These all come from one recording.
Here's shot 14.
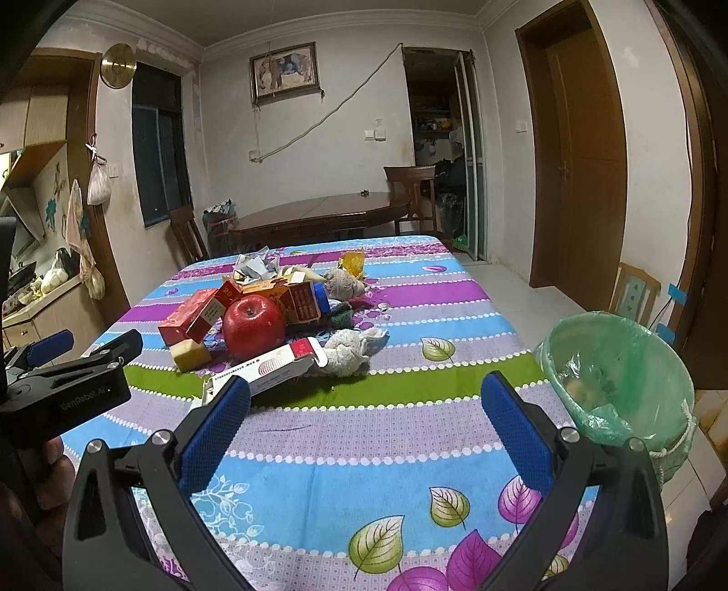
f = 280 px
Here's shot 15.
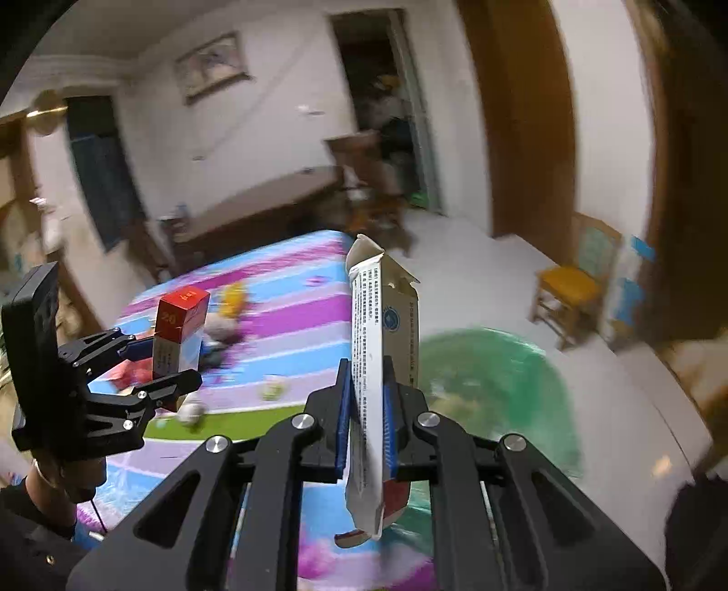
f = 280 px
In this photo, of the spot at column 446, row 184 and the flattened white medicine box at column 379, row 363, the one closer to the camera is the flattened white medicine box at column 379, row 363.
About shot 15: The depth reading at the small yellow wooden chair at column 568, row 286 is 94 centimetres.
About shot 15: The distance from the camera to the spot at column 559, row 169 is 116 centimetres.
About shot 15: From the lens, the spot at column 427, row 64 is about 162 centimetres away.
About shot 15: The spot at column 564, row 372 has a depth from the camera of 91 centimetres.
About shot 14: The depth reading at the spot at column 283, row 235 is 123 centimetres.
